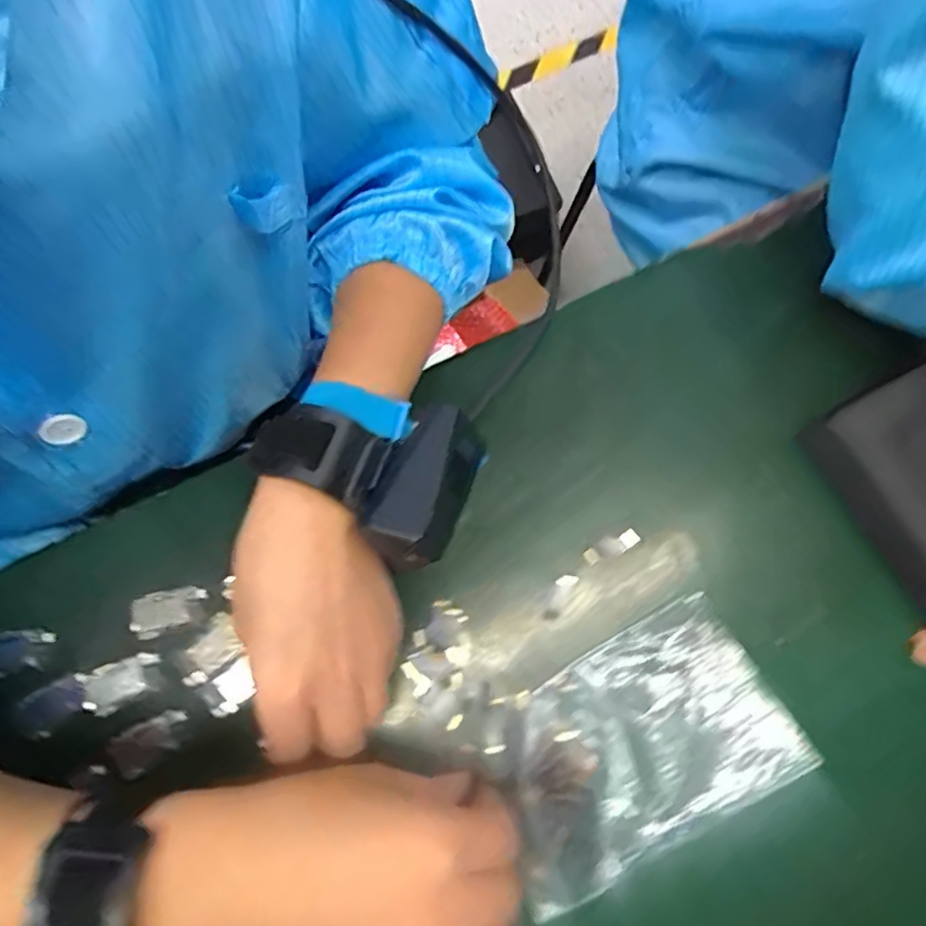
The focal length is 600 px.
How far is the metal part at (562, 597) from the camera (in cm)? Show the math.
Opposite edges: (571, 574), (547, 620)
Real size ≈ 2.8 cm
Size in pixels = sqrt((571 - 547)^2 + (620 - 574)^2) = 52 px
Depth = focal length * real size / size in pixels = 600 * 2.8 / 52 = 32.3 cm
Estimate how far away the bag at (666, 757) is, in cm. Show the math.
Opposite edges: (526, 903), (808, 738)
Real size ≈ 16.3 cm
Size in pixels = sqrt((808 - 526)^2 + (903 - 738)^2) = 327 px
Depth = focal length * real size / size in pixels = 600 * 16.3 / 327 = 29.9 cm
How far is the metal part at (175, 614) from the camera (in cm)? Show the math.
Opposite edges: (128, 626), (211, 598)
Real size ≈ 4.7 cm
Size in pixels = sqrt((211 - 128)^2 + (626 - 598)^2) = 88 px
Depth = focal length * real size / size in pixels = 600 * 4.7 / 88 = 32.0 cm
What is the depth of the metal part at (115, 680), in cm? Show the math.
Opposite edges: (81, 703), (161, 675)
Real size ≈ 4.4 cm
Size in pixels = sqrt((161 - 81)^2 + (703 - 675)^2) = 85 px
Depth = focal length * real size / size in pixels = 600 * 4.4 / 85 = 31.1 cm
